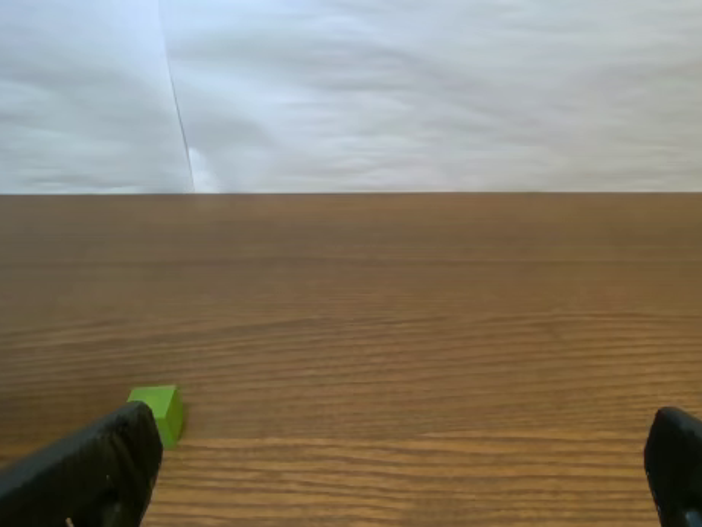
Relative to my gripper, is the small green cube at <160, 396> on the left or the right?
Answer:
left
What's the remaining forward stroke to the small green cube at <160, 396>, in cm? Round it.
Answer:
16 cm
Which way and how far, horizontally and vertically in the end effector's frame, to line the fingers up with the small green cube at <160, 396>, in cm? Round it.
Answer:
15 cm to the left / 13 cm down
